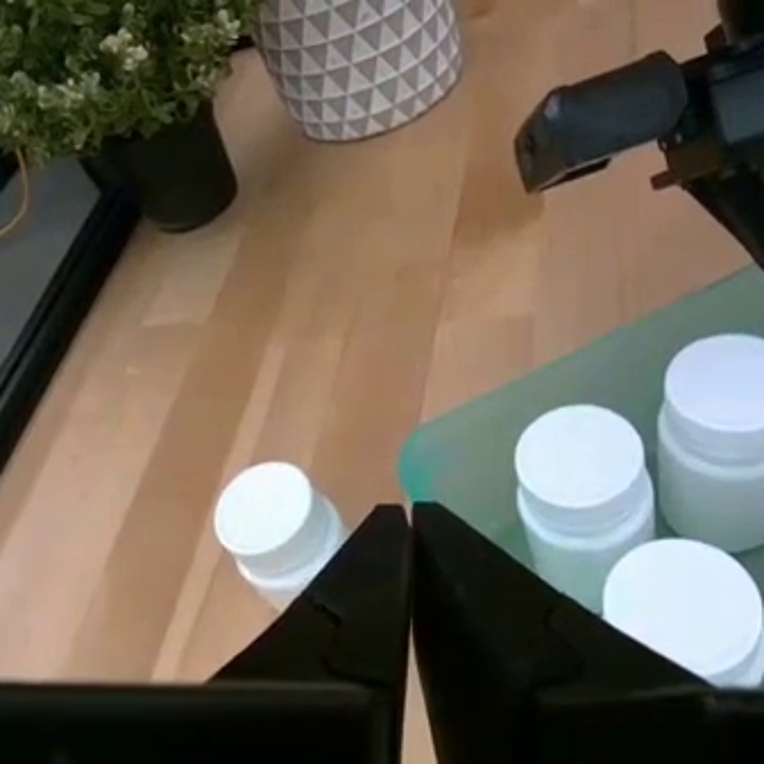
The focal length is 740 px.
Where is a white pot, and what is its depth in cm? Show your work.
Location: (363, 55)
Endpoints: (268, 70), (459, 70)
Apparent size = 459 - 268 = 191 px
Real size ~ 12.4 cm
Depth = focal length * real size / apparent size = 740 * 12.4 / 191 = 48.0 cm
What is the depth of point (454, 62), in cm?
48.0
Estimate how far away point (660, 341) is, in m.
0.244
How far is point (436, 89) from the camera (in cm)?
47.5
